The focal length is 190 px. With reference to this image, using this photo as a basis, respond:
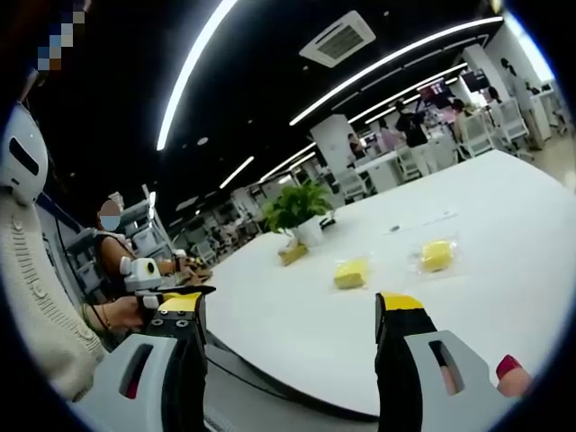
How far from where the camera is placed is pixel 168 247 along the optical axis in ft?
6.613

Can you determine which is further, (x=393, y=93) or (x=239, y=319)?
(x=393, y=93)

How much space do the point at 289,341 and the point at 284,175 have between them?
5.152 metres

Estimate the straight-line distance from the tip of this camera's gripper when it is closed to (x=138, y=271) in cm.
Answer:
33.5

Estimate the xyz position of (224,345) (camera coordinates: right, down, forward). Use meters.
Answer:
(-0.199, 0.407, 0.455)

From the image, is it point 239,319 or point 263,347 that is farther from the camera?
point 239,319

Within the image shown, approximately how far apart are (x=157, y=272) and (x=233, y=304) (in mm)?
489

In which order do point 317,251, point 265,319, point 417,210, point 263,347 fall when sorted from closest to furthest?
point 263,347, point 265,319, point 417,210, point 317,251

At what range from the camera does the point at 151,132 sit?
2183 millimetres

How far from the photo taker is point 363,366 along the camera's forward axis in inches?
8.72

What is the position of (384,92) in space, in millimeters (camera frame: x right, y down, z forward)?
(3022, -3831, 4607)

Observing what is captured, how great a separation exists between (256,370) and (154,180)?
4530 mm

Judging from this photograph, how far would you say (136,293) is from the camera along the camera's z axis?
24.5 centimetres

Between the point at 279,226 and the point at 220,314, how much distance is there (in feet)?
1.704

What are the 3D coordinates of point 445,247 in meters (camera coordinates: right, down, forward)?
(0.347, 0.079, 0.316)

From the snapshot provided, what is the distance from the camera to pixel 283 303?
56.3 centimetres

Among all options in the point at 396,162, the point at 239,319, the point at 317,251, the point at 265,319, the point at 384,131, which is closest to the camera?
the point at 265,319

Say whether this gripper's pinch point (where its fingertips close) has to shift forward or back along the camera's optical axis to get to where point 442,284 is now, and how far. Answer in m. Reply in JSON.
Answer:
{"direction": "forward", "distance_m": 0.145}

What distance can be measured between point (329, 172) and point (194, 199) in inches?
165.02

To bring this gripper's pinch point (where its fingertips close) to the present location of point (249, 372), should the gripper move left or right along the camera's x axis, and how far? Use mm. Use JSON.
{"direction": "left", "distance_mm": 105}

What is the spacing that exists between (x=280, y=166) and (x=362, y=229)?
485.3cm

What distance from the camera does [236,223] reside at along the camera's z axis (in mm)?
5574

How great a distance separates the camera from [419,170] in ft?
7.864

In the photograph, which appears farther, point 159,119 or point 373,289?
point 159,119

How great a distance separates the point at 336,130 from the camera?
17.724ft

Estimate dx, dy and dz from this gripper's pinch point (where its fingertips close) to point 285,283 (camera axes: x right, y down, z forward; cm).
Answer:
(-2.6, 21.7, 57.5)

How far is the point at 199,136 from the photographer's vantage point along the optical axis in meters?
3.228
